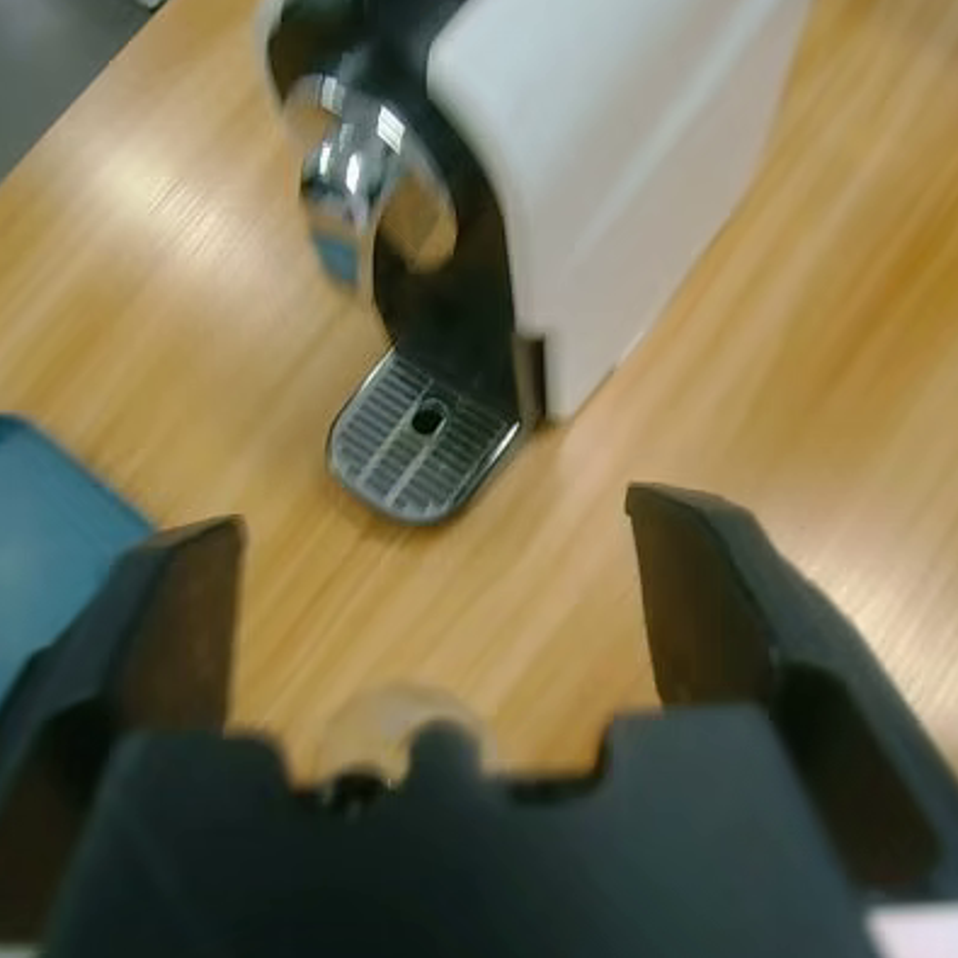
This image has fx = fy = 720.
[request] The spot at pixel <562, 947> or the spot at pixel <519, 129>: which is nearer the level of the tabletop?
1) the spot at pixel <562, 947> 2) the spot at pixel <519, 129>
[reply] 2) the spot at pixel <519, 129>
